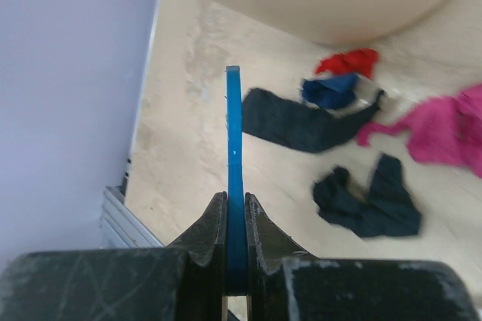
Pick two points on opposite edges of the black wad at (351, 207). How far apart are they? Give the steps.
Physical span ≈ 7.4 cm
Opposite edges: (321, 217), (407, 192)
Span in pixels = sqrt((407 - 321)^2 + (217 - 192)^2) = 90 px
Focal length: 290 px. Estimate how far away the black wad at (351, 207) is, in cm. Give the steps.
Distance = focal length * physical span / span in pixels = 290 * 7.4 / 90 = 23.8 cm
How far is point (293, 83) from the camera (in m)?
0.31
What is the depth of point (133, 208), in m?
0.54
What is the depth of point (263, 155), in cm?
33.7
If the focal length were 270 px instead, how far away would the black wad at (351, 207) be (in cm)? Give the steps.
Distance = focal length * physical span / span in pixels = 270 * 7.4 / 90 = 22.2 cm
